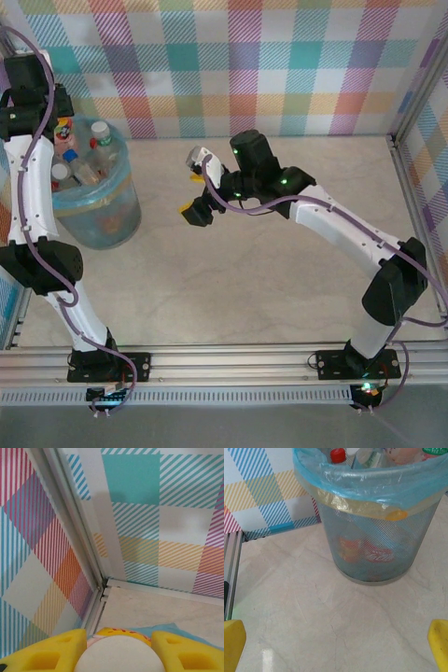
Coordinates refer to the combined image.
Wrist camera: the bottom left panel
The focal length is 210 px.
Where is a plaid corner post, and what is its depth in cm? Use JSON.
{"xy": [65, 503], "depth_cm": 37.5}
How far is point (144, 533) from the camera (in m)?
0.421
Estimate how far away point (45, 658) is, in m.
0.068
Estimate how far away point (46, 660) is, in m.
0.067
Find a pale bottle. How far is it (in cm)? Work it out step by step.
Pixel: (120, 668)
Edges: (78, 662), (162, 662)
Apparent size = 162 - 78 = 84 px
Physical size: about 2.6 cm
Depth = focal length * physical size / apparent size = 210 * 2.6 / 84 = 6.5 cm
